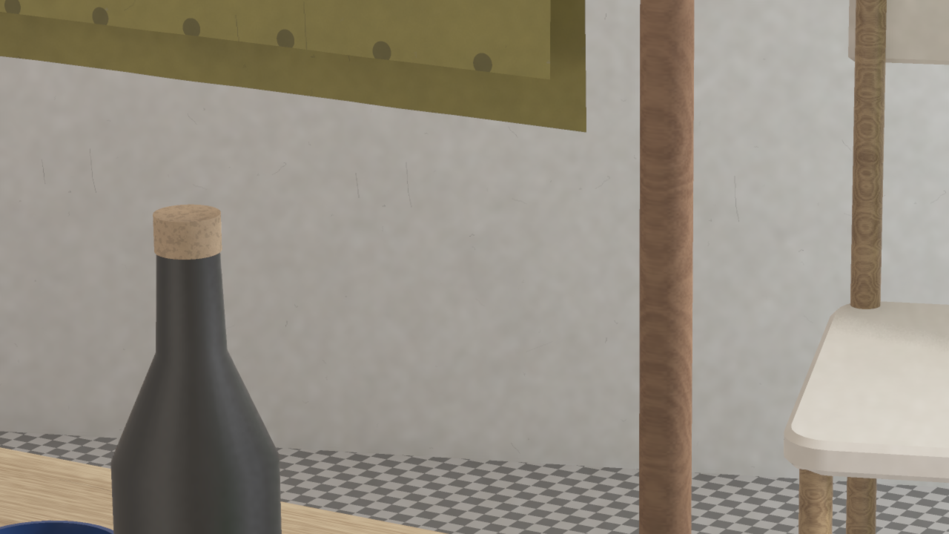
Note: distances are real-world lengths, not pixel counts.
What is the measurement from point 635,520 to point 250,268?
0.575 meters

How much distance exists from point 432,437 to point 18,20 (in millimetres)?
2444

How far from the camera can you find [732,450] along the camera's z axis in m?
4.225

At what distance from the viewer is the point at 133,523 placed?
158.7 cm

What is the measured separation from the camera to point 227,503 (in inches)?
62.11

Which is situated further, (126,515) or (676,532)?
(676,532)

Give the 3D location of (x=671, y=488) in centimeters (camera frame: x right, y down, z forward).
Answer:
(9.5, 10.6, 171.4)

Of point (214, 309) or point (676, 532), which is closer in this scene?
point (214, 309)

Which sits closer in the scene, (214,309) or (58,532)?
(214,309)

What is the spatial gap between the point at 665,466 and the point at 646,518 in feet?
0.097

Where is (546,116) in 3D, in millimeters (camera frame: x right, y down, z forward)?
(35, -73, 1731)

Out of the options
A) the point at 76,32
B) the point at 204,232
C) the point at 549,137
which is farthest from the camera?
the point at 549,137

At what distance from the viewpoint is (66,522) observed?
5.841ft

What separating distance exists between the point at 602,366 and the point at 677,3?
2.593m

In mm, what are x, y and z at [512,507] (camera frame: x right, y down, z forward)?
(44, 279, 4131)

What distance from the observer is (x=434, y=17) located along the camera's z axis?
5.609 feet

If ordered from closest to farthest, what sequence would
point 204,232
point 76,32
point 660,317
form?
1. point 204,232
2. point 660,317
3. point 76,32

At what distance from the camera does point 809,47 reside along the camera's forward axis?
4.071 metres

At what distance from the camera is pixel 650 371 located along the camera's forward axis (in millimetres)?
1701

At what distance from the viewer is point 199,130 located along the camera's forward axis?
13.959ft

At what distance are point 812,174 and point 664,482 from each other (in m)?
2.426

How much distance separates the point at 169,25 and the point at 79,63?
0.324 feet

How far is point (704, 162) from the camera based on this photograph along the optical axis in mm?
4135
